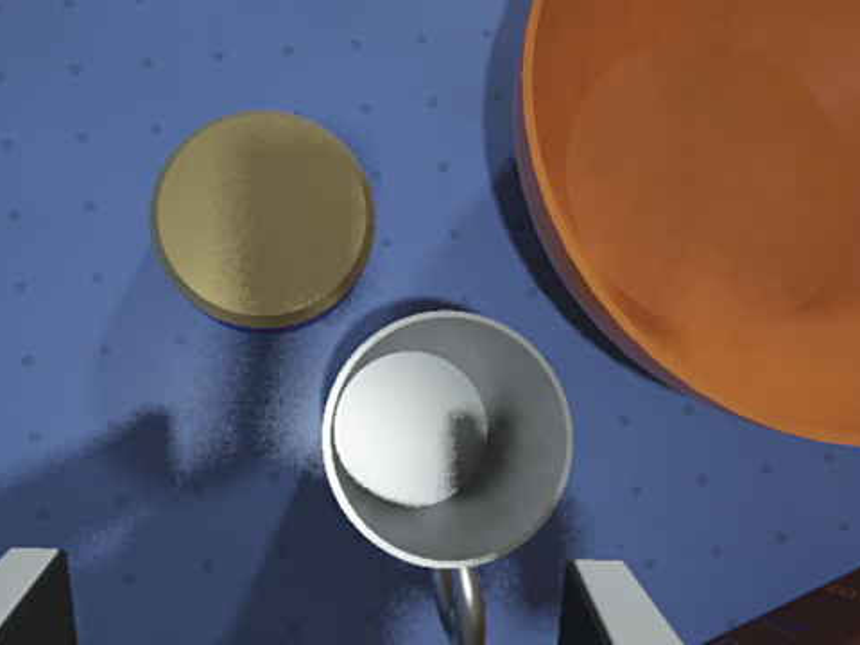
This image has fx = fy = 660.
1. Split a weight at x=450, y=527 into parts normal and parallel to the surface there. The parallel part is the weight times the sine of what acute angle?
85 degrees
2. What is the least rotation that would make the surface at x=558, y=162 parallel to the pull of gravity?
46 degrees
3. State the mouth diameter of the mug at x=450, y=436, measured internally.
7 cm
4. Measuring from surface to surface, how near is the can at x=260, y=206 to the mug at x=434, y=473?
2 cm
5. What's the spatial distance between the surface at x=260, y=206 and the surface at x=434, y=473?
13 cm
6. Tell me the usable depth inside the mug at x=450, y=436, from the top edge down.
7 cm
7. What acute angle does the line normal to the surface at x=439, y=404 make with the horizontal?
90 degrees
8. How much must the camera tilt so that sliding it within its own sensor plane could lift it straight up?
77 degrees
